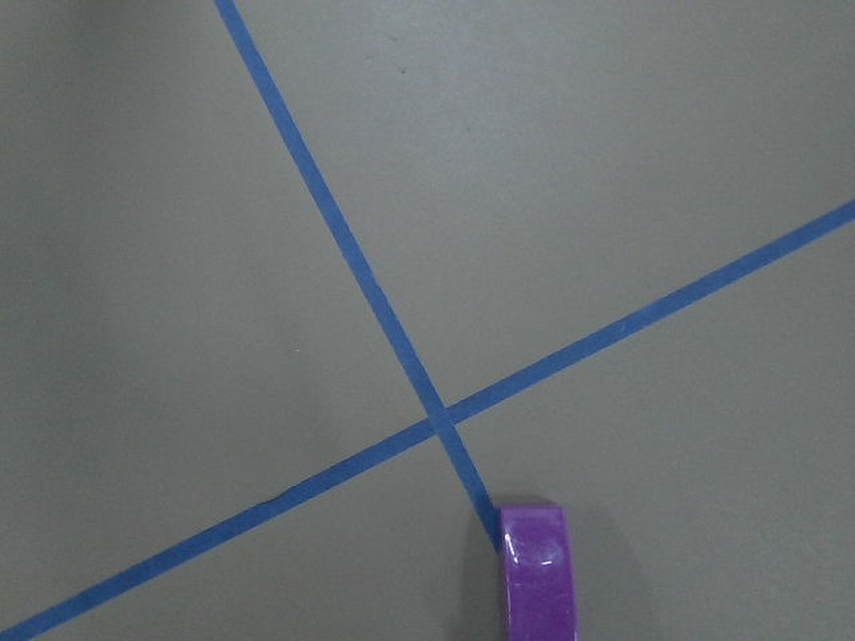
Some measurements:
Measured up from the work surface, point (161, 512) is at 0.0 centimetres.
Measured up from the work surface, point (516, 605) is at 3.1 centimetres.
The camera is 32.8 centimetres above the work surface.
